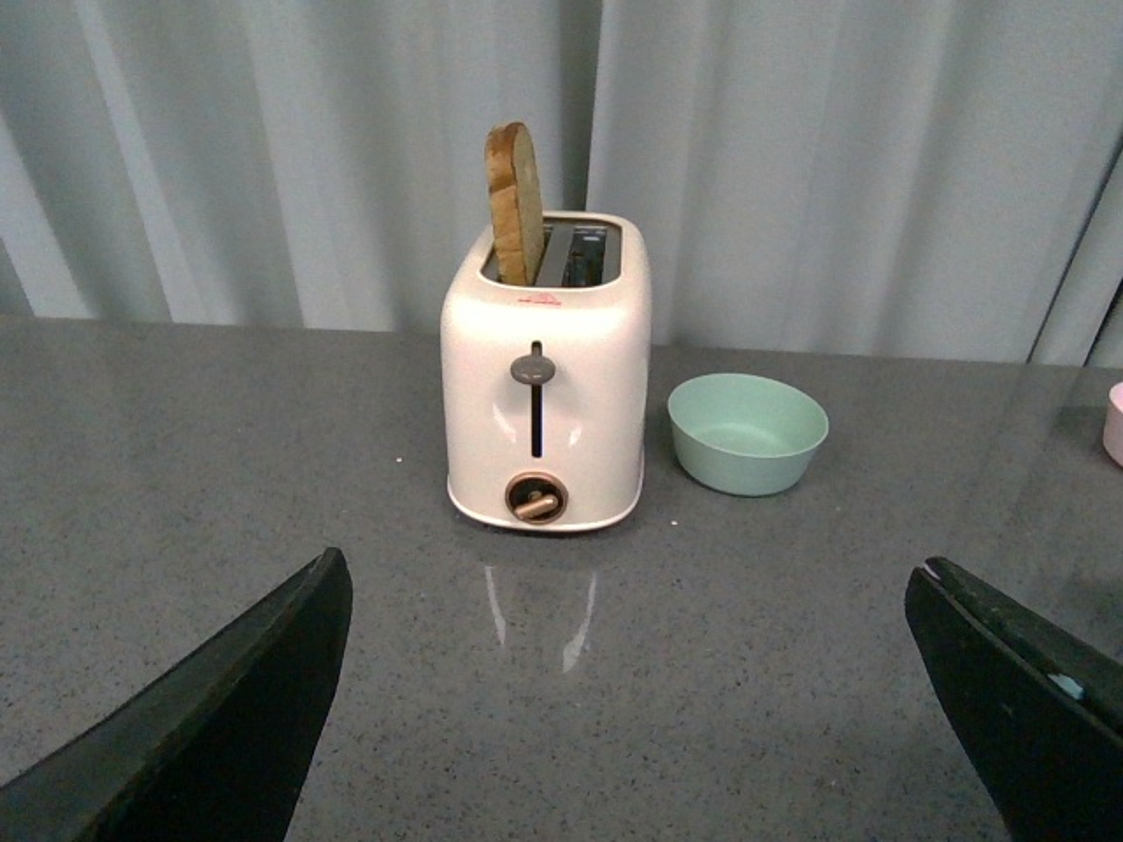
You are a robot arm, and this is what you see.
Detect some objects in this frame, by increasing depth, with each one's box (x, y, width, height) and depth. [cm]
- white toaster: [440, 212, 211, 320], 39.8 cm
- bread slice: [484, 123, 60, 163], 42.5 cm
- pink cup: [1102, 382, 21, 85], 57.6 cm
- green bowl: [669, 374, 159, 122], 58.4 cm

